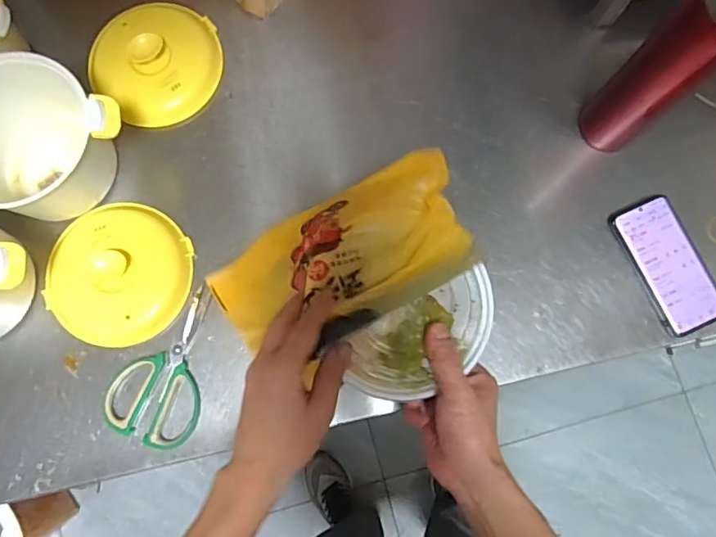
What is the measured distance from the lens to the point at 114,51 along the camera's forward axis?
25.83 inches

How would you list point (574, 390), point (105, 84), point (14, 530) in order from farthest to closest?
1. point (574, 390)
2. point (14, 530)
3. point (105, 84)

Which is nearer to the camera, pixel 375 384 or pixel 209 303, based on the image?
pixel 375 384

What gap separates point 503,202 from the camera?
0.653 m

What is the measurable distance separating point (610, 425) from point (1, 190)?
1.406m

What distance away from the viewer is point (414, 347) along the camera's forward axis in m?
0.458

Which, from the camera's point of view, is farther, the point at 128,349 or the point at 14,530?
the point at 14,530

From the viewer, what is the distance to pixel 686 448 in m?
1.353

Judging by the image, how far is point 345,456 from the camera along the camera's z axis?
1293 mm

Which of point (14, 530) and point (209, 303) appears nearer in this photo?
point (209, 303)

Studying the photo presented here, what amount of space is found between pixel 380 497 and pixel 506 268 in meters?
0.889

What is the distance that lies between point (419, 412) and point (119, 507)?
115.3 centimetres

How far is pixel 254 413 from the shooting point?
0.400 metres

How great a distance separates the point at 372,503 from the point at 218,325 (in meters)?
0.864

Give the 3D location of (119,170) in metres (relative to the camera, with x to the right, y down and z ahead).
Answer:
(-0.301, -0.123, 0.646)

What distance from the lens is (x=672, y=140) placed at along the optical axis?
0.820m

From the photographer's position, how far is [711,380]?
142.2 cm

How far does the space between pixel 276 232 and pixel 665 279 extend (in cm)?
46.5

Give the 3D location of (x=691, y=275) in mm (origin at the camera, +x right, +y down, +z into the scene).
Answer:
(400, 8, 640)

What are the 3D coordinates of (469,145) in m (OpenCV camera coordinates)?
(0.144, -0.160, 0.681)

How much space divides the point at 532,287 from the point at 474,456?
0.276 meters

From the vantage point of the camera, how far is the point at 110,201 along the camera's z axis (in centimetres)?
64.2

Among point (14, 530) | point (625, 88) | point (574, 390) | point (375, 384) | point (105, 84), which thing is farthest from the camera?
point (574, 390)
